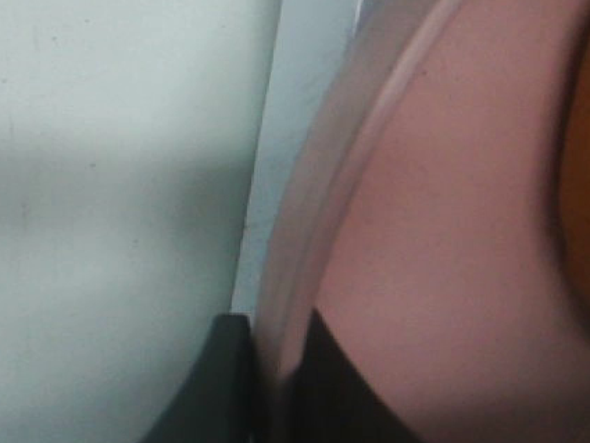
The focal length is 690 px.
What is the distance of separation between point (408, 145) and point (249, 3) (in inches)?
3.16

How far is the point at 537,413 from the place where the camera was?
0.459ft

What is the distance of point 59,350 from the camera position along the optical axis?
0.17 meters

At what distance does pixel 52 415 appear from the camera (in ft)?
0.57

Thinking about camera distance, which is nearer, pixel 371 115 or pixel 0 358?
pixel 371 115

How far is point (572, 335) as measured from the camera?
138 millimetres

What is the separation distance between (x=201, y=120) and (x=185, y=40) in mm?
20

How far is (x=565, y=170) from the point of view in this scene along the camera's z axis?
0.413ft

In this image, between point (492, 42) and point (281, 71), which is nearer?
point (492, 42)

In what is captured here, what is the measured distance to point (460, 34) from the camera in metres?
0.11

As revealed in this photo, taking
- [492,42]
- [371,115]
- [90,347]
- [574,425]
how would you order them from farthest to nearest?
1. [90,347]
2. [574,425]
3. [492,42]
4. [371,115]

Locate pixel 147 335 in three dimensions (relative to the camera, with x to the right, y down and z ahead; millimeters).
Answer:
(-39, 30, 183)

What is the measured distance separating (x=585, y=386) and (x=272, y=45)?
0.11m

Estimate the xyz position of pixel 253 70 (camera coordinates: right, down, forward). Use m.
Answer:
(-0.011, -0.039, 0.178)

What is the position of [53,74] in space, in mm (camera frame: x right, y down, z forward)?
(-54, -33, 152)

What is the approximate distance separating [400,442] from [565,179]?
0.07m

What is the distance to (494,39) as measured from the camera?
11.1cm

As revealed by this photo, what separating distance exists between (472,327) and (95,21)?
0.10m

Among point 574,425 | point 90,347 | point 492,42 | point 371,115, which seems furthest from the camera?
point 90,347

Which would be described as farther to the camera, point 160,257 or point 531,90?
point 160,257

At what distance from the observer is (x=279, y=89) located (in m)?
0.16

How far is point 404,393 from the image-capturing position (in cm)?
12.7

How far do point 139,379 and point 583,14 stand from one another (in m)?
0.14
